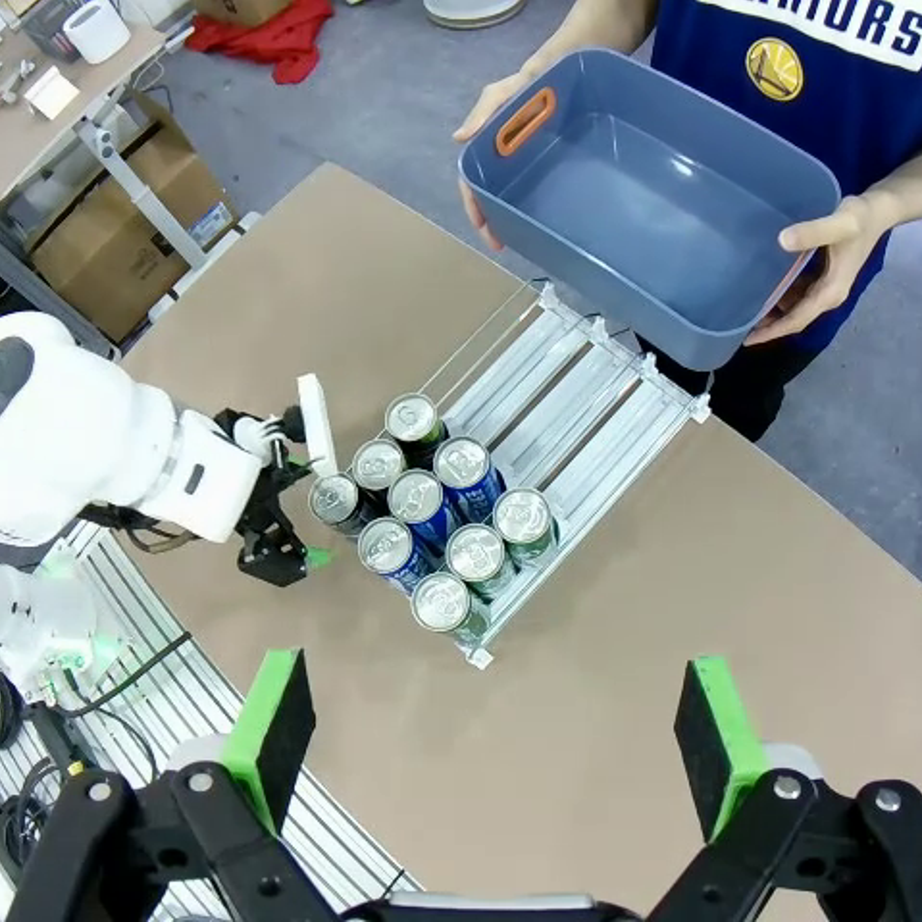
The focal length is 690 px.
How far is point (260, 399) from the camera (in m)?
0.853
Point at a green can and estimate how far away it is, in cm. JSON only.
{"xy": [526, 522], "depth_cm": 60.5}
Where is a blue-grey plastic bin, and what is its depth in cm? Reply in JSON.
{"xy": [614, 176], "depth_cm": 60.8}
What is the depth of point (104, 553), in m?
0.972
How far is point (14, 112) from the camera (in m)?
1.371
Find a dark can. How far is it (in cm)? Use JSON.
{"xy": [466, 468], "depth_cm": 62.8}
